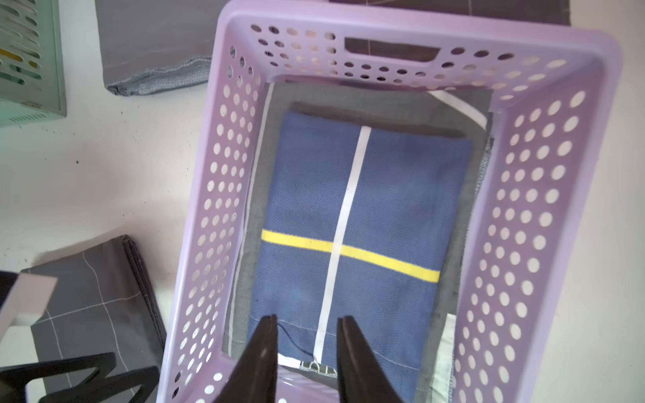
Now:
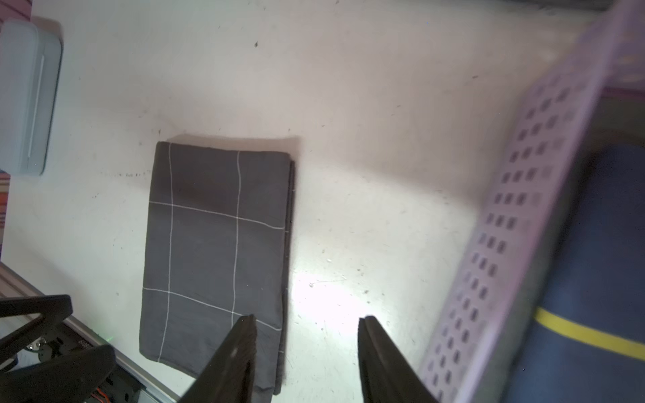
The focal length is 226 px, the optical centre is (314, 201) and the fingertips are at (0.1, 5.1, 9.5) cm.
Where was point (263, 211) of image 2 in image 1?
[119, 289]
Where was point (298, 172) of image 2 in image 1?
[138, 245]
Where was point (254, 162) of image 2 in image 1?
[96, 253]
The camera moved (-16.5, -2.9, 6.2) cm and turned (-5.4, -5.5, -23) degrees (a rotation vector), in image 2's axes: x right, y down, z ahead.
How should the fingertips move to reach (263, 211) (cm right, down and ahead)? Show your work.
In image 1: (119, 289)
Lens distortion: small
With the camera's turn undone = (119, 289) rotated by (5.4, 5.5, 23) degrees = (144, 190)
Disparity in x = 144 − 263 = -119 px
Pixels from centre = 144 − 314 = -170 px
Depth = (focal length × move right − pixels from centre × move ahead) ÷ disparity = (226 × (-16.5) − (-170) × 6.2) ÷ (-119) = (-3729 − (-1054)) ÷ (-119) = -2675 ÷ (-119) = 22.5 cm
Right of the camera = (x − centre x) × depth ÷ focal length = (263 − 314) × 22.5 ÷ 226 = -5.1 cm
Down from the camera = (y − centre y) × depth ÷ focal length = (211 − 201) × 22.5 ÷ 226 = 1.0 cm
From the fingertips = (right, down, depth) − fingertips = (-5.1, 1.0, 22.5) − (0.1, 5.1, 9.5) = (-5.2, -4.1, 13.0) cm
Would the fingertips close on that exact spot? no
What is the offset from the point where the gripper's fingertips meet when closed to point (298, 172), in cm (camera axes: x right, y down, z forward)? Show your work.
In image 1: (138, 245)
Lens distortion: small
With the camera's turn undone = (138, 245) rotated by (5.4, 5.5, 23) degrees = (171, 159)
Disparity in x = 171 − 298 = -127 px
Pixels from centre = 171 − 314 = -143 px
Depth = (focal length × move right − pixels from centre × move ahead) ÷ disparity = (226 × (-16.5) − (-143) × 6.2) ÷ (-127) = (-3729 − (-886.6)) ÷ (-127) = -2842.4 ÷ (-127) = 22.4 cm
Right of the camera ≈ -1.6 cm
Down from the camera ≈ -2.7 cm
From the fingertips = (right, down, depth) − fingertips = (-1.6, -2.7, 22.4) − (0.1, 5.1, 9.5) = (-1.7, -7.8, 12.9) cm
Would the fingertips close on that exact spot? no
